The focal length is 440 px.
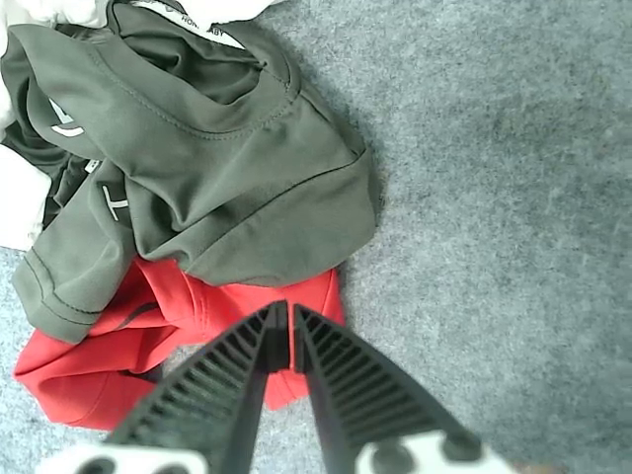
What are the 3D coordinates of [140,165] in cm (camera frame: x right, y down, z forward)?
(-8.8, -3.7, 22.5)

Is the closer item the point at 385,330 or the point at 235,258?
the point at 235,258

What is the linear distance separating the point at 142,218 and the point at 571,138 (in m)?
0.23

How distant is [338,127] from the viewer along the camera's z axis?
0.753 feet

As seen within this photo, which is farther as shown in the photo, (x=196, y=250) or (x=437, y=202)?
(x=437, y=202)

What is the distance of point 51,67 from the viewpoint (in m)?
0.22

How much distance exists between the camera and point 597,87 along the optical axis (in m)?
0.23

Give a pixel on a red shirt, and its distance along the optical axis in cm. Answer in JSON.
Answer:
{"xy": [129, 346], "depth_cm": 25.6}

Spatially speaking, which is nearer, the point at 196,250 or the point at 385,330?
the point at 196,250

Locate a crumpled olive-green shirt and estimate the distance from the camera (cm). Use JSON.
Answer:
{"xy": [212, 168], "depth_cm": 22.5}

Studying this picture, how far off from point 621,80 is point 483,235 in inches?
4.17

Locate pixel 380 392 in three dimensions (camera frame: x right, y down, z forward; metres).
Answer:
(0.014, 0.032, 0.093)

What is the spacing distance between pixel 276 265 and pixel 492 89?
0.15 metres

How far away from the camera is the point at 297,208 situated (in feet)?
0.79

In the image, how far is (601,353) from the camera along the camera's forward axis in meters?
0.24

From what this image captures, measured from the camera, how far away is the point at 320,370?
10.2 centimetres

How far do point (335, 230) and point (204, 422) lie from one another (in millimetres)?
161

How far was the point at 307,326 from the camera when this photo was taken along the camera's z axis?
12.2 centimetres

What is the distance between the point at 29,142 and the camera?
269 mm
